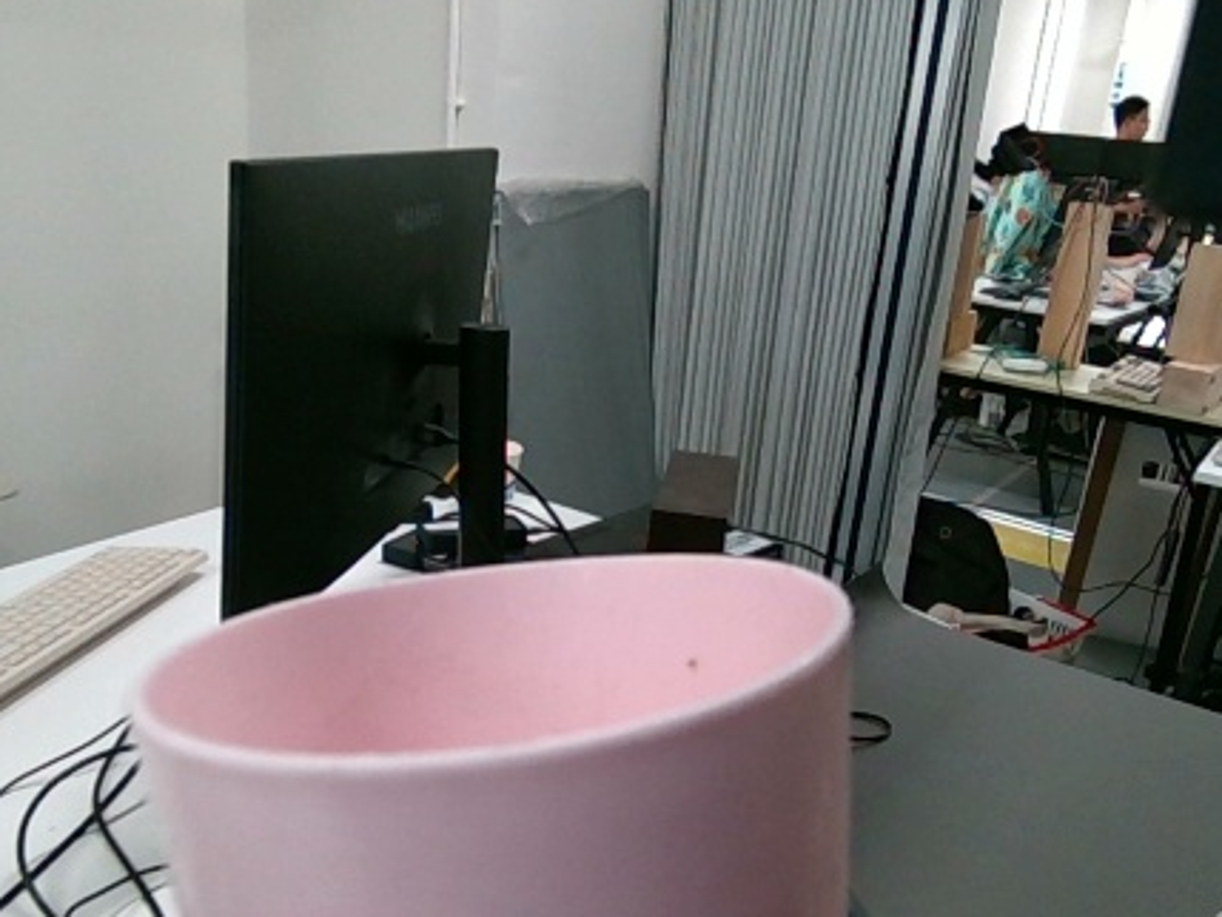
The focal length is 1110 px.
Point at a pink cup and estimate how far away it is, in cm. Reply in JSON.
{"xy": [502, 895], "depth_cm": 8.1}
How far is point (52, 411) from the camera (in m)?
2.280
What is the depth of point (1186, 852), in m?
0.862
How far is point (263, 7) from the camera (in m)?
2.396
